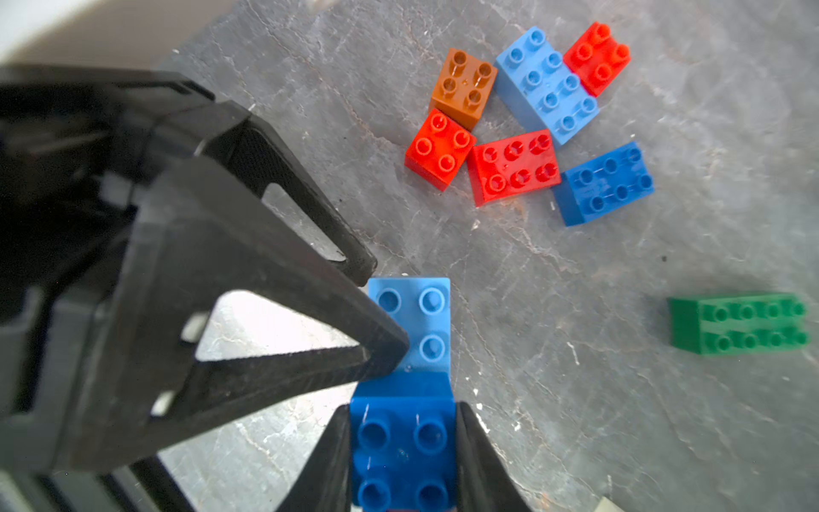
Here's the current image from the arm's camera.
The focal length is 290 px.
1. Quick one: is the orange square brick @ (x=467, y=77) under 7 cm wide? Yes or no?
Yes.
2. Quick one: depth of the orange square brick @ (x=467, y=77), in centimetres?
Its depth is about 17.2 cm.
